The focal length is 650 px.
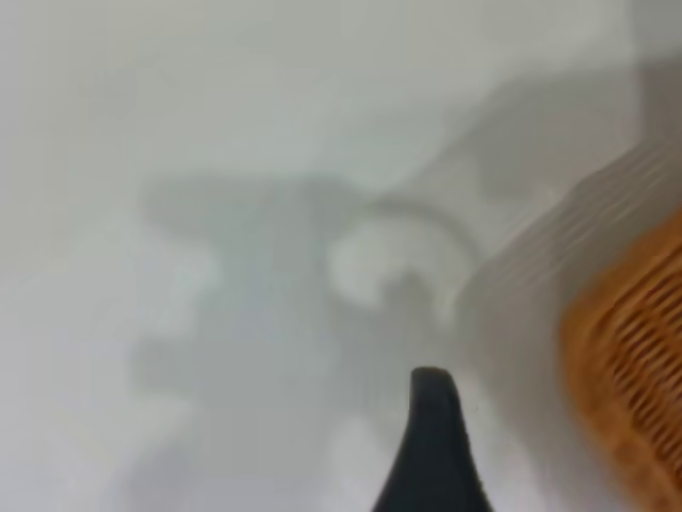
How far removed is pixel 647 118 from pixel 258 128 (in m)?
0.188

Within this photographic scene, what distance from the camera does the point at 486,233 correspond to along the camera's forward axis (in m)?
0.317

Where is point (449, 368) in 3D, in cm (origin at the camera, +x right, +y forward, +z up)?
(4.9, 31.8, -5.1)

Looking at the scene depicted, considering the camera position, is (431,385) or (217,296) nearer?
(431,385)

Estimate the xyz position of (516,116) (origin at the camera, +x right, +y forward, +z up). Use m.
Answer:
(0.081, 0.316, 0.071)

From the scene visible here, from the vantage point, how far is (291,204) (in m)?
0.307

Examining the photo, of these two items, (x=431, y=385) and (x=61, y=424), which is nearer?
(x=431, y=385)

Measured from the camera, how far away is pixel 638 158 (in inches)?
12.60

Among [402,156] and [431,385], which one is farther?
[402,156]

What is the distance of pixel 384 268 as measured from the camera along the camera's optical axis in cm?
31.3

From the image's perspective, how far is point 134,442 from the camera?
11.92 inches

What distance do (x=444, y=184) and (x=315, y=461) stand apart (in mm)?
147

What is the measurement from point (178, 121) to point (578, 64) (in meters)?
0.192

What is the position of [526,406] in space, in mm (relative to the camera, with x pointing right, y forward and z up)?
(88, 324, -71)

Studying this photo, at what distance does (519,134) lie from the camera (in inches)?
12.45

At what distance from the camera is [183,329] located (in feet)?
0.997

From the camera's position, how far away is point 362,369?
0.314m

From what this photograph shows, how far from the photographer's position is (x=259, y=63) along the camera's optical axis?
0.994ft

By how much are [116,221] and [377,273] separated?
0.403 ft

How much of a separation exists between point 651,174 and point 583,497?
0.537ft

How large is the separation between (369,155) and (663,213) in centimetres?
14.7
